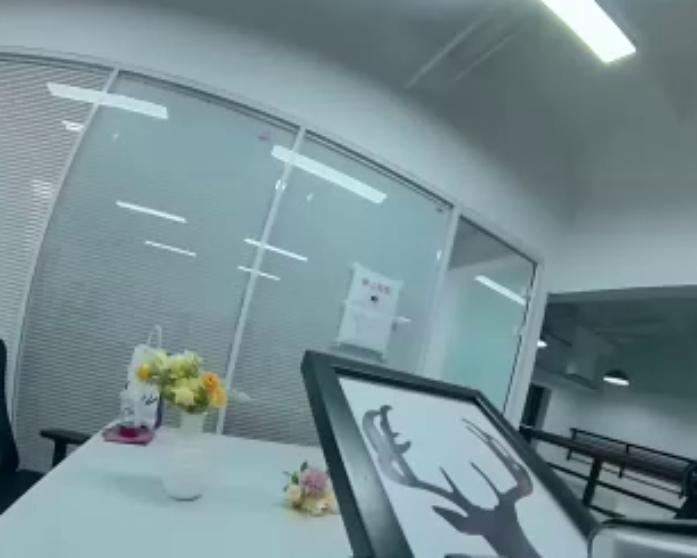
table (x, y) = column 137, row 529
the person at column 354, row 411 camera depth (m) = Not found.
farthest of the point at column 600, row 547 and the point at column 686, row 130 = point at column 686, row 130
